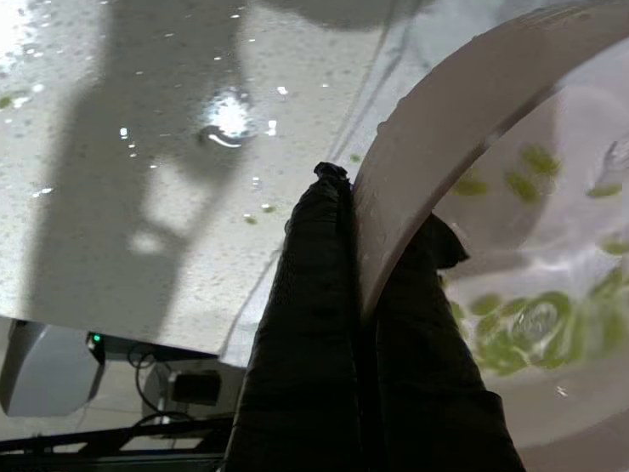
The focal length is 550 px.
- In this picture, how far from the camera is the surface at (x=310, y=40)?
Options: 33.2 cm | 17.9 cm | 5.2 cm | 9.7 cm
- 33.2 cm
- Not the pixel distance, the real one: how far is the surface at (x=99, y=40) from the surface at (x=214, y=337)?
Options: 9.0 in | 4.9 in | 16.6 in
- 9.0 in
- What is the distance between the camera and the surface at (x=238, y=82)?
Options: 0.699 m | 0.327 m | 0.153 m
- 0.327 m
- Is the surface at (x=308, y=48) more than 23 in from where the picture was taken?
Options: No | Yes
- No
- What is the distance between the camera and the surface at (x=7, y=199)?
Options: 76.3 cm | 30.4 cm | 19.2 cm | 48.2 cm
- 30.4 cm
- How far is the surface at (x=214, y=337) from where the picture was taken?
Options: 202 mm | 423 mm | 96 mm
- 423 mm
